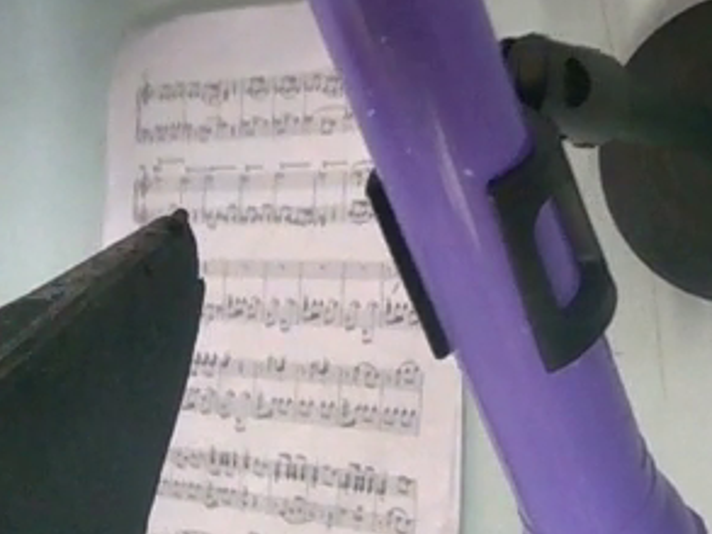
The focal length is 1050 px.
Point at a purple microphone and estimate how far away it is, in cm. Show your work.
Location: (479, 212)
Opposite edges: (407, 279), (582, 214)
Apparent span = √((582 − 407)² + (279 − 214)²) = 187 px
True span ≈ 3.9 cm
Distance from the camera = focal length × true span / apparent span = 1050 × 3.9 / 187 = 21.9 cm
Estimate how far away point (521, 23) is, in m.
0.435
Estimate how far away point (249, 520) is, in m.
0.462
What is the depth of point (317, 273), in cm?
46.4
